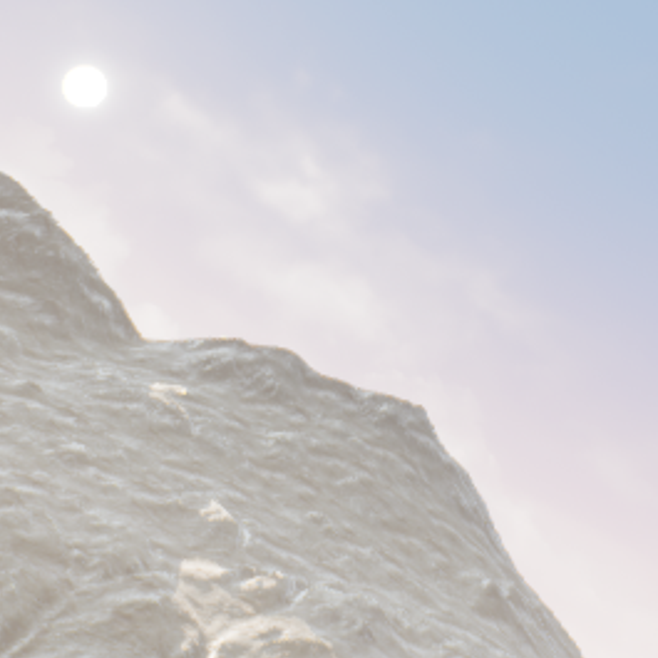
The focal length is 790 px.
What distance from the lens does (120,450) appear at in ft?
260

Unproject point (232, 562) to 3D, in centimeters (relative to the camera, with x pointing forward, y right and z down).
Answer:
(6849, -753, 1732)

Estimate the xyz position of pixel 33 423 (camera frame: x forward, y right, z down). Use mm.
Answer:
(74325, -25981, 7348)

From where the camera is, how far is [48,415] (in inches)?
3070

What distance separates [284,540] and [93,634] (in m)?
33.0

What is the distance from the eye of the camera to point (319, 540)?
3349 inches

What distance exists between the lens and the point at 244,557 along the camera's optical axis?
2774 inches

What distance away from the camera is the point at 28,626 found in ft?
153

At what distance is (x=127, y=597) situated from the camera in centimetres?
5353

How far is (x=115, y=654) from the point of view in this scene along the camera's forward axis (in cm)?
4749

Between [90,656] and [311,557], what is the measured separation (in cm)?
3604

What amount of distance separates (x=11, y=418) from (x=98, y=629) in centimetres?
2951

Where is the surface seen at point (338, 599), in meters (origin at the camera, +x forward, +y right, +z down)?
(68.43, 0.90, 20.07)

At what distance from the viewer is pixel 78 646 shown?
4630 centimetres

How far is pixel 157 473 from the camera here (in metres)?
79.4
